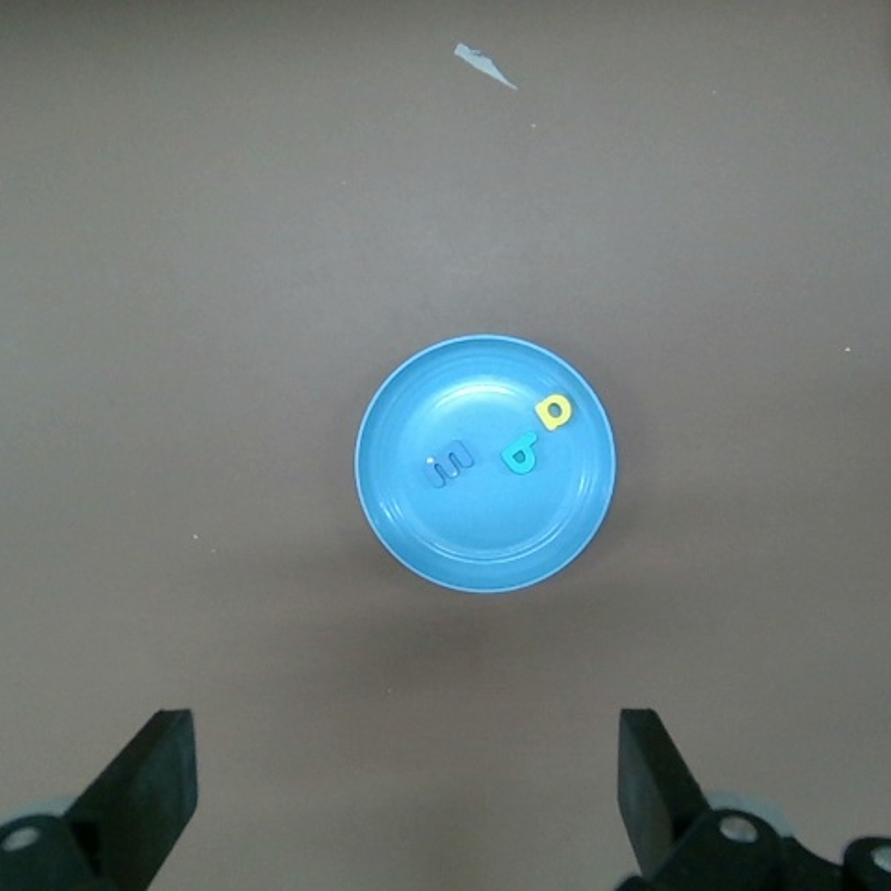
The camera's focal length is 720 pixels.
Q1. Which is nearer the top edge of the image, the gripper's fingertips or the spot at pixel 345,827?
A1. The gripper's fingertips

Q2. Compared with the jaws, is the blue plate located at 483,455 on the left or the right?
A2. Right

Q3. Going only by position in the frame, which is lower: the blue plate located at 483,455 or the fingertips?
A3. The fingertips

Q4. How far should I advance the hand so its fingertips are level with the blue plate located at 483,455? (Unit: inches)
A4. Roughly 15.7 inches

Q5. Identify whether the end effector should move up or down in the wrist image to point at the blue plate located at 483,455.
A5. Up

